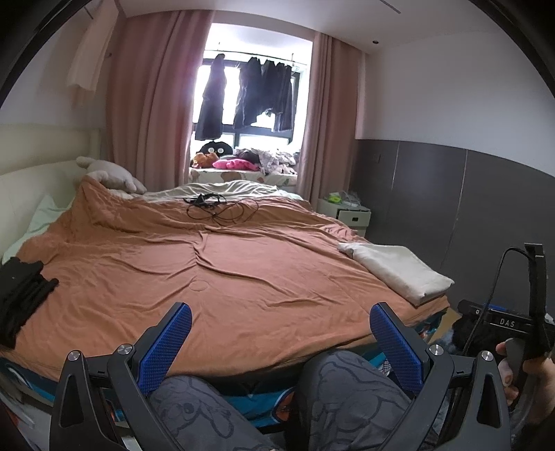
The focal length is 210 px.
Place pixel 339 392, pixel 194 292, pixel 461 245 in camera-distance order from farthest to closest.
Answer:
pixel 461 245, pixel 194 292, pixel 339 392

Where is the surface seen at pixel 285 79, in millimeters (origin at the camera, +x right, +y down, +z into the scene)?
(83, -1836, 1954)

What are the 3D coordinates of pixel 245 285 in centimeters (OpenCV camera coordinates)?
(-9.6, 12.9, 60.2)

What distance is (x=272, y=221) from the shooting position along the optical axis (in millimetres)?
1210

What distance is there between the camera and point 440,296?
0.612 m

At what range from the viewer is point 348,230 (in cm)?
122.1

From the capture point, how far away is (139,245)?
0.788 meters

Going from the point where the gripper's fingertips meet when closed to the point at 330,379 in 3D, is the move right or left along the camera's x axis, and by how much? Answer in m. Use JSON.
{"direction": "right", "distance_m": 0.094}

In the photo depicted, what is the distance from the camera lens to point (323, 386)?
31.8 centimetres

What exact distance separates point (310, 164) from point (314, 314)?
1.821 metres

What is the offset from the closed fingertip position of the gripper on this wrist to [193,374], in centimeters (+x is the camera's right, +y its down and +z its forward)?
(-15.6, 21.2, 18.7)

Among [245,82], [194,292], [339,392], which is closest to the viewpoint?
[339,392]

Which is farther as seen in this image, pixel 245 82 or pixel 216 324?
pixel 245 82

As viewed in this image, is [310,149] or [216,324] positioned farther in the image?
[310,149]

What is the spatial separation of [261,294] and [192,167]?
1998 millimetres

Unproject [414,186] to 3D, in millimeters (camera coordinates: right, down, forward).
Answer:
(1175, -472, 1554)

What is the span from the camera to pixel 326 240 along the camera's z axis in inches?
40.50

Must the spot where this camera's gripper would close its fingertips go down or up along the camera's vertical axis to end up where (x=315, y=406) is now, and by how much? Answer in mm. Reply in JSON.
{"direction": "down", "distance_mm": 262}

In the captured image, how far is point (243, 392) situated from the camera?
0.394 metres

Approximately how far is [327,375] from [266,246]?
0.622 metres

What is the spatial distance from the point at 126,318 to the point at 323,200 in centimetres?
199.7

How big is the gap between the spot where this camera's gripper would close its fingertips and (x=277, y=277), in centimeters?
53.3

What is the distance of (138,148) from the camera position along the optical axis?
143.9 cm

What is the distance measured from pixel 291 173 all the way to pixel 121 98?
1.932 metres

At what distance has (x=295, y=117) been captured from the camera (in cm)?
227.4

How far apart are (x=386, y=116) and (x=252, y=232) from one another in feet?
6.146

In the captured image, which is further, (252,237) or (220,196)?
(220,196)
